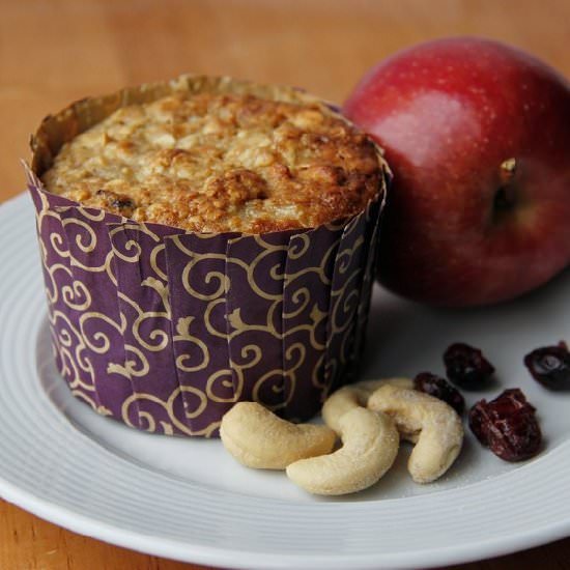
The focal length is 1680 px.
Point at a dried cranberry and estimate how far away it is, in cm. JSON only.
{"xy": [507, 426], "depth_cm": 33.2}
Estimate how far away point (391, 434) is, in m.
0.325
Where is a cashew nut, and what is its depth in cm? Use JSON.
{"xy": [271, 437], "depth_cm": 32.4}
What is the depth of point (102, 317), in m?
0.331
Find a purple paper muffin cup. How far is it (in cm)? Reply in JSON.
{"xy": [198, 296], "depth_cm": 32.2}
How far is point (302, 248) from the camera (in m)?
0.321
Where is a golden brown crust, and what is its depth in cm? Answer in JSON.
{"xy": [220, 163], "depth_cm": 34.1}
